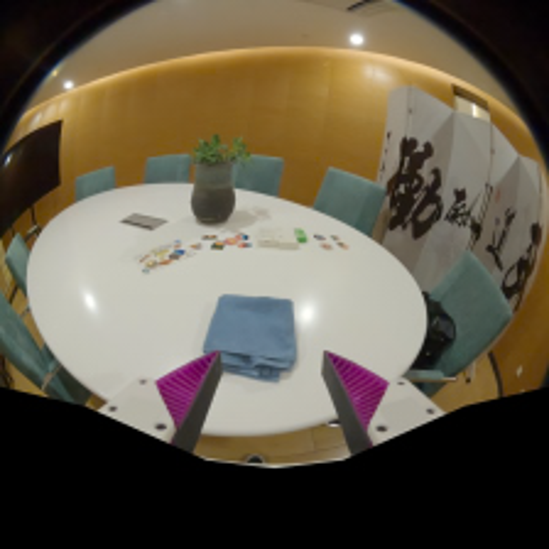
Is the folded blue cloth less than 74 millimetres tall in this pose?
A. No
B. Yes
B
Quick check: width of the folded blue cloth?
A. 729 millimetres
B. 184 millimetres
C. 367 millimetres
B
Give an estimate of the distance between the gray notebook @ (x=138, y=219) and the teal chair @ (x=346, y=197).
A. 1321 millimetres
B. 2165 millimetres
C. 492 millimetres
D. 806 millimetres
A
